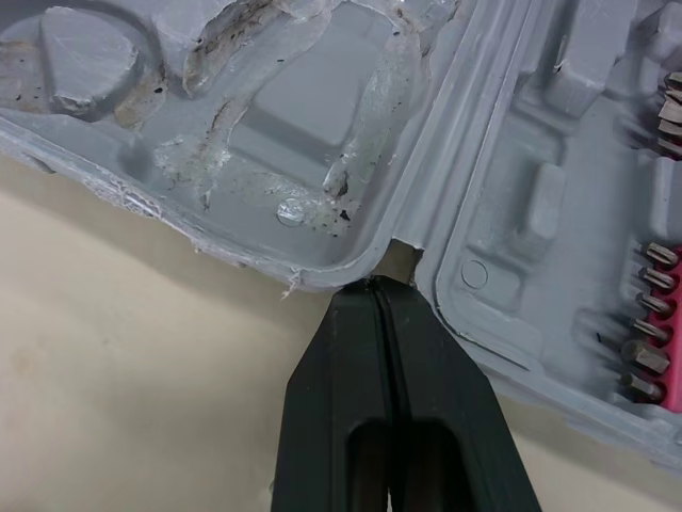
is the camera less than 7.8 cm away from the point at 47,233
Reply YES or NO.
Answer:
NO.
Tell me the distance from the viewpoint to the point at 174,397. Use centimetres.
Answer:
10.2 cm.
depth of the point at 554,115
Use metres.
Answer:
0.131 m.
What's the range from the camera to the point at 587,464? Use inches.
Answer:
4.2 in.
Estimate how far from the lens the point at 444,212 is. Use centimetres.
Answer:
9.9 cm.
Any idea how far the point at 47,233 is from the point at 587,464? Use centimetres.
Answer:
15.4 cm.
